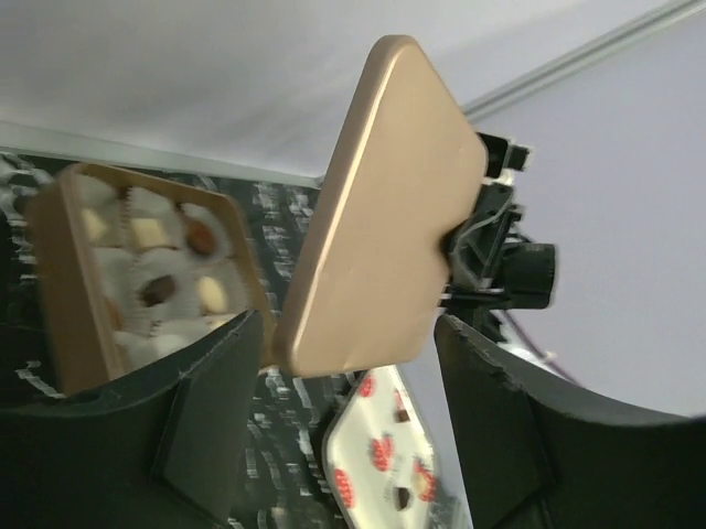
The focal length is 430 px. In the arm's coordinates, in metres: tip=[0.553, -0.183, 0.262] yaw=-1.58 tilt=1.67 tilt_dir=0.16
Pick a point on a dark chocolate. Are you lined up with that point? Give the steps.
Dark chocolate: pixel (160, 289)
Spot straight below the gripper: left of the picture
Gap right in the picture ≈ 0.031 m
Gap up in the picture ≈ 0.168 m
Picture right, in the arm's axes = (cos(yaw), sin(yaw)) = (cos(-1.58), sin(-1.58)) = (-0.009, -1.000)
Picture up, in the arm's axes = (-sin(yaw), cos(yaw)) = (1.000, -0.009)
Move = gap right × picture right + gap up × picture up = 0.031 × (-0.009, -1.000) + 0.168 × (1.000, -0.009) = (0.168, -0.033) m
New position = tip + move = (0.553, -0.183) + (0.168, -0.033) = (0.721, -0.216) m
Length of the move = √(0.168² + (-0.033)²) = 0.171 m
Lined up (within 0.02 m)? 0.171 ≥ 0.02, so no
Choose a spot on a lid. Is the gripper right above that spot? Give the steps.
Lid: pixel (386, 220)
Spot straight below the gripper: left of the picture
Gap right in the picture ≈ 0.029 m
Gap up in the picture ≈ 0.100 m
Picture right, in the arm's axes = (cos(yaw), sin(yaw)) = (cos(-1.58), sin(-1.58)) = (-0.009, -1.000)
Picture up, in the arm's axes = (-sin(yaw), cos(yaw)) = (1.000, -0.009)
Move = gap right × picture right + gap up × picture up = 0.029 × (-0.009, -1.000) + 0.100 × (1.000, -0.009) = (0.100, -0.030) m
New position = tip + move = (0.553, -0.183) + (0.100, -0.030) = (0.653, -0.213) m
Length of the move = √(0.100² + (-0.030)²) = 0.104 m
Lined up (within 0.02 m)? 0.104 ≥ 0.02, so no
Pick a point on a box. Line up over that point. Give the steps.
Box: pixel (66, 298)
Spot straight below the gripper: left of the picture
Gap right in the picture ≈ -0.023 m (as if seen from straight overhead; perspective puts the point's pixel right of the landing spot)
Gap up in the picture ≈ 0.104 m
Picture right, in the arm's axes = (cos(yaw), sin(yaw)) = (cos(-1.58), sin(-1.58)) = (-0.009, -1.000)
Picture up, in the arm's axes = (-sin(yaw), cos(yaw)) = (1.000, -0.009)
Move = gap right × picture right + gap up × picture up = -0.023 × (-0.009, -1.000) + 0.104 × (1.000, -0.009) = (0.104, 0.022) m
New position = tip + move = (0.553, -0.183) + (0.104, 0.022) = (0.657, -0.161) m
Length of the move = √(0.104² + 0.022²) = 0.106 m
Lined up to begin with (within 0.02 m)? 0.106 ≥ 0.02, so no
